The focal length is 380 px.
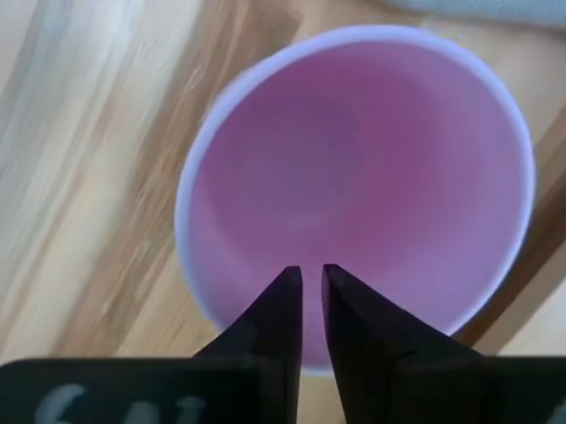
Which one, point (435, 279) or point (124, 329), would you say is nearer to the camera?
point (435, 279)

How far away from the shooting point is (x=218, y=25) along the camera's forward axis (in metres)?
0.15

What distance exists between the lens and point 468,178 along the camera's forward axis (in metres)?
0.12

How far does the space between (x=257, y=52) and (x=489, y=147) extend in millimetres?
98

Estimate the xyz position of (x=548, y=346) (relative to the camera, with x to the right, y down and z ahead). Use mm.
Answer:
(123, 63, 178)

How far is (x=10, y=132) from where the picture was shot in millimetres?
151

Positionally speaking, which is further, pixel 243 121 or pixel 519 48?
pixel 519 48

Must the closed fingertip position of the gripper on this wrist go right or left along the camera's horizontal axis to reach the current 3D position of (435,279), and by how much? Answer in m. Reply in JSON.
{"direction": "right", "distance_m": 0.041}

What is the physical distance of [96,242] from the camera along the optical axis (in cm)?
17.2

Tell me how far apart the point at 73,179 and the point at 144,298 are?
0.215 ft

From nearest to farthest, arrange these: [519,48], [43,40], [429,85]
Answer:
[429,85], [43,40], [519,48]

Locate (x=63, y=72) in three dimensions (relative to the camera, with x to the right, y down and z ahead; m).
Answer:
(-0.087, -0.055, 0.148)

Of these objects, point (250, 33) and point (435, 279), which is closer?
point (435, 279)

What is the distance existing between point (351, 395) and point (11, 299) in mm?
170

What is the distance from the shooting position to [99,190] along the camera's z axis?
0.17 metres

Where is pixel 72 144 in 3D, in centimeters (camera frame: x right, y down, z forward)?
(-8.8, -2.8, 15.7)

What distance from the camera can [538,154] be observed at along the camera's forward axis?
0.651ft

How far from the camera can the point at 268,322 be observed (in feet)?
0.23

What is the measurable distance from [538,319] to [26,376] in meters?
0.20

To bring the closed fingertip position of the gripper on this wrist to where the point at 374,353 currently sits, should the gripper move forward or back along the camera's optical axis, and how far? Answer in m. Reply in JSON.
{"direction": "back", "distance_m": 0.044}

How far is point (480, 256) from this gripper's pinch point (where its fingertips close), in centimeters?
5.1

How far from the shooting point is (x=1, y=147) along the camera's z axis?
0.15 meters

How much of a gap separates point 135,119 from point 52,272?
82 millimetres

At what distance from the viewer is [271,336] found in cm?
6.5

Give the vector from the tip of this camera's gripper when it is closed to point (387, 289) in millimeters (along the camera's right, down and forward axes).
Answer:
(28, 6, 22)

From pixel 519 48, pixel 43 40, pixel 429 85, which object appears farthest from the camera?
pixel 519 48
